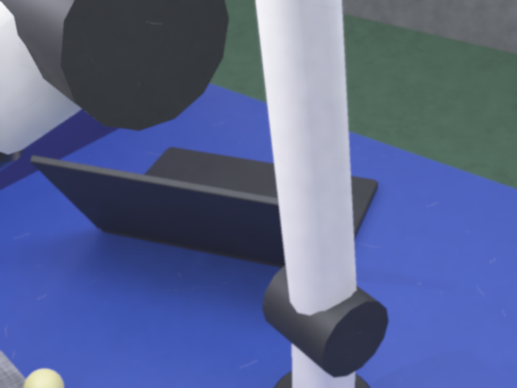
Tell me the distance from the camera to the laptop at (191, 204). 93.3cm
Let me know the depth of the surface at (156, 78). 35.3cm
Length of the straight line joining the surface at (31, 83) and the laptop at (191, 204)? 58.1cm
Could you estimate how far the surface at (194, 212) is from the camera? 95.8cm
Work out whether the surface at (165, 216) or the surface at (24, 110) is the more distant one. the surface at (165, 216)
